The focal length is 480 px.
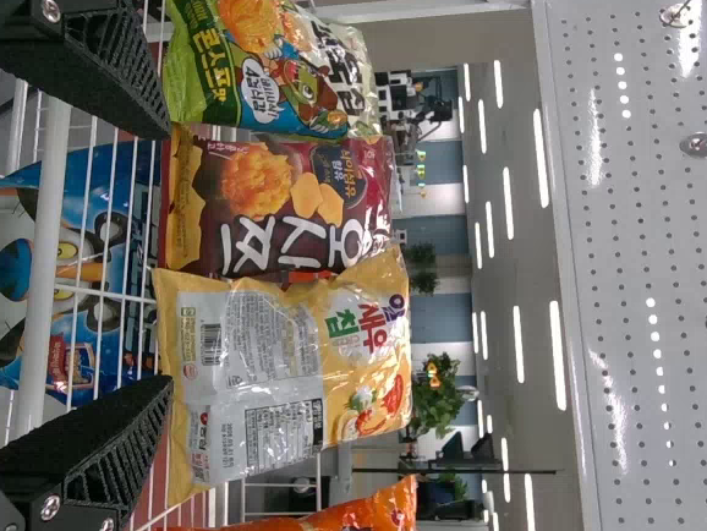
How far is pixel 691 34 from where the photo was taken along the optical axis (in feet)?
1.586

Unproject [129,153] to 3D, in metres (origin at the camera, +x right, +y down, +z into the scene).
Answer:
(-0.218, -0.109, 0.468)

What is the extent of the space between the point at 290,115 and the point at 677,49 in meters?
0.403

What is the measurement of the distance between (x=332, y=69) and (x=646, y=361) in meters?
0.418

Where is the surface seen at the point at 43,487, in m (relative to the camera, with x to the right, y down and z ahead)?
(-0.056, 0.040, 0.088)

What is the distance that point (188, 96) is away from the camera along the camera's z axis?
1.338 ft

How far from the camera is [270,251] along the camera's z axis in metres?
0.428

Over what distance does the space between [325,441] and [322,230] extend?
187 millimetres

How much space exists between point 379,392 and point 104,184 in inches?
12.95

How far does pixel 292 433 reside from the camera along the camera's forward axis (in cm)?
40.1

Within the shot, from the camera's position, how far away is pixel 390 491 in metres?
0.452

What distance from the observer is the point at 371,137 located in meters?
0.508

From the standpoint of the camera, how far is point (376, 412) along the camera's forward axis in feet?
1.452

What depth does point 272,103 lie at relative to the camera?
0.440 m

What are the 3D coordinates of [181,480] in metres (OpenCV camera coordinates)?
(-0.139, 0.174, 0.394)

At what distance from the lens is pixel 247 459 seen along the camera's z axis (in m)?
0.389

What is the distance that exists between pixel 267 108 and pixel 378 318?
0.710ft

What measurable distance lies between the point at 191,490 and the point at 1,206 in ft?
1.019
